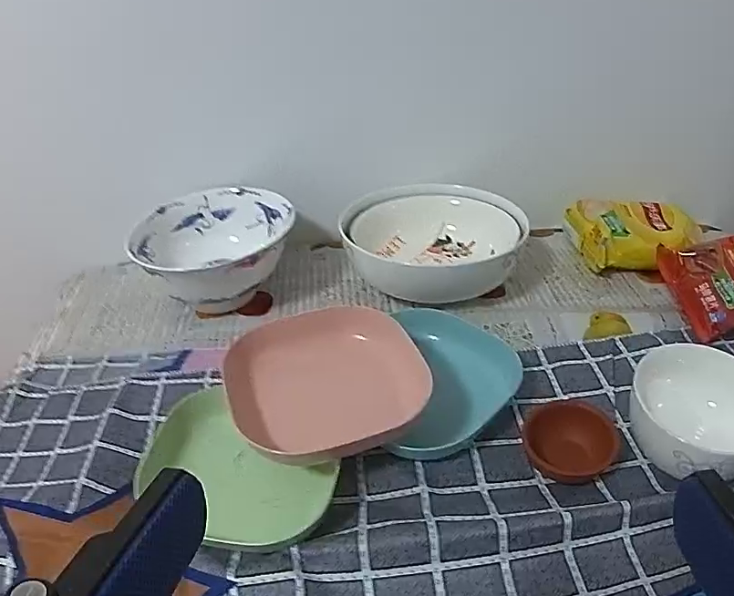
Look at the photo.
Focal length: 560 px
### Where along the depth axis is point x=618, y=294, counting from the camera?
The camera is 56.6 cm from point x=618, y=294.

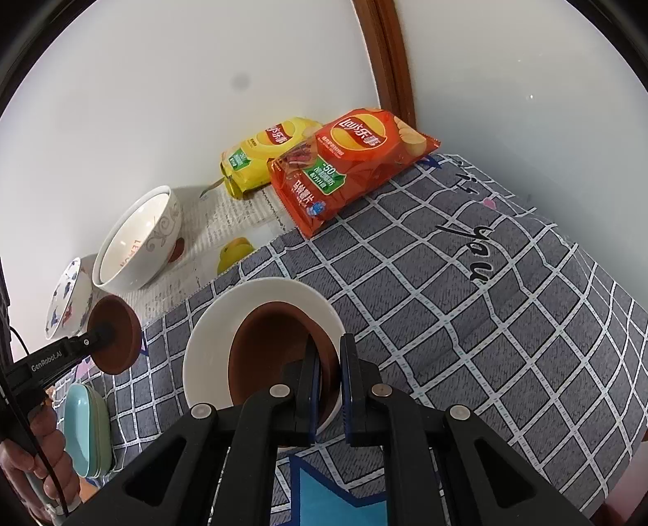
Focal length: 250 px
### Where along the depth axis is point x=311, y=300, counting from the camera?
The camera is 16.8 cm from point x=311, y=300.

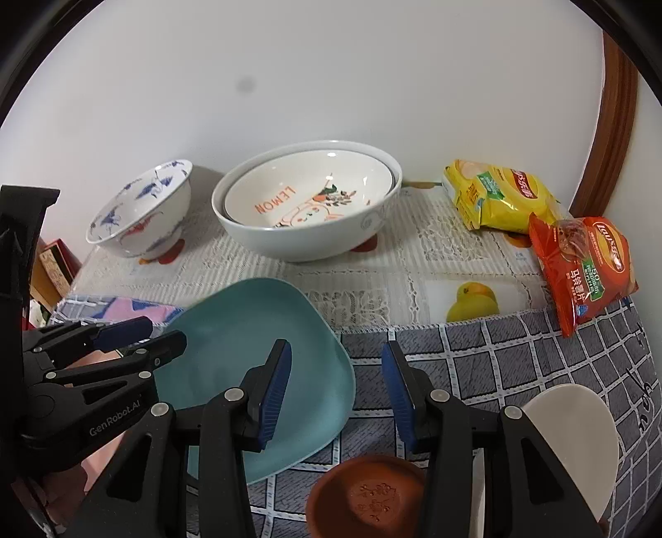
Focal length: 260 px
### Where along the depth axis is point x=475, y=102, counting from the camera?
The camera is 25.2 cm from point x=475, y=102.

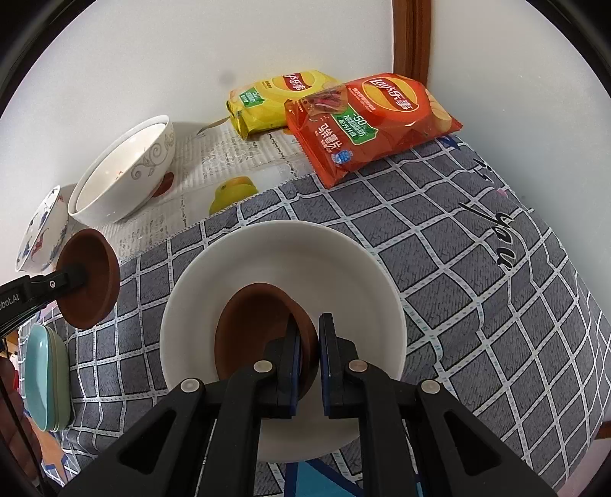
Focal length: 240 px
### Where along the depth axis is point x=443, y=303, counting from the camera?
The camera is 14.0 cm from point x=443, y=303.

